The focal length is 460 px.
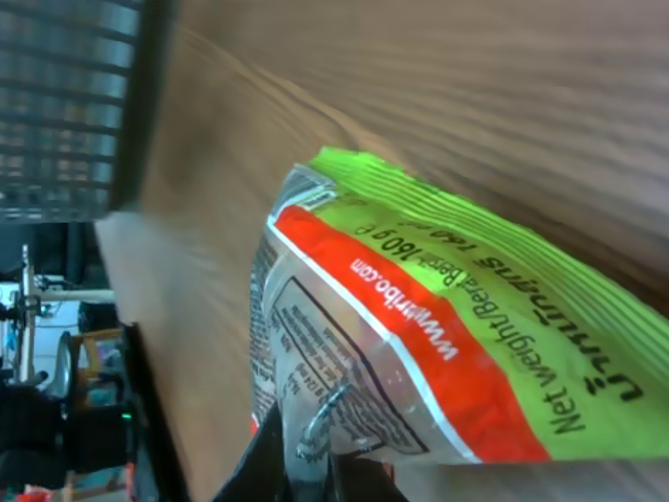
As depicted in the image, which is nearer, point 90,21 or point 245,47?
point 245,47

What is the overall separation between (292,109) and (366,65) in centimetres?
7.1

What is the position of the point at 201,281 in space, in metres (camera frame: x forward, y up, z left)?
(0.405, -0.027, 0.119)

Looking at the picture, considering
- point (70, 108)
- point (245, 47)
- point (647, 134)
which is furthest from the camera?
point (70, 108)

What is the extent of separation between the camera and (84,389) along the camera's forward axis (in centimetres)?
46.9

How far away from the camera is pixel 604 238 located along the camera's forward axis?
0.147 m

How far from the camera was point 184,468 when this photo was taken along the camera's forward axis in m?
0.416

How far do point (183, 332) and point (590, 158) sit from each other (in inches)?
15.08

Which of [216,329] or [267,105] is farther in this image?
[216,329]

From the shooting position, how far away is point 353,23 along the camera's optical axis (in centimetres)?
25.1

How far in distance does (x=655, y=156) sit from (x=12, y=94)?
553mm

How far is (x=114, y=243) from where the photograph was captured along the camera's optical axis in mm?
701

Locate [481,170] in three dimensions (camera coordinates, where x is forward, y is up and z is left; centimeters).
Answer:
(18.4, 3.1, -5.7)

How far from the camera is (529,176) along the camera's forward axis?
167mm

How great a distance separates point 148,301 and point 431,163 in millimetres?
436

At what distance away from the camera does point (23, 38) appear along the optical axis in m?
0.438

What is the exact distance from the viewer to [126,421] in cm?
45.2

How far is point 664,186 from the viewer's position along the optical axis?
0.443 feet

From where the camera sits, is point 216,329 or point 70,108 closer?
point 216,329

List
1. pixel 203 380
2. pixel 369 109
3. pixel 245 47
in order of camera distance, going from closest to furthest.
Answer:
pixel 369 109 < pixel 245 47 < pixel 203 380

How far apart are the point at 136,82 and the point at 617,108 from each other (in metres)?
0.531

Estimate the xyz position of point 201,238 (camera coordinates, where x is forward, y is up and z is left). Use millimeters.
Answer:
(410, 11, 120)

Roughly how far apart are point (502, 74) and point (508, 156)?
3.2cm
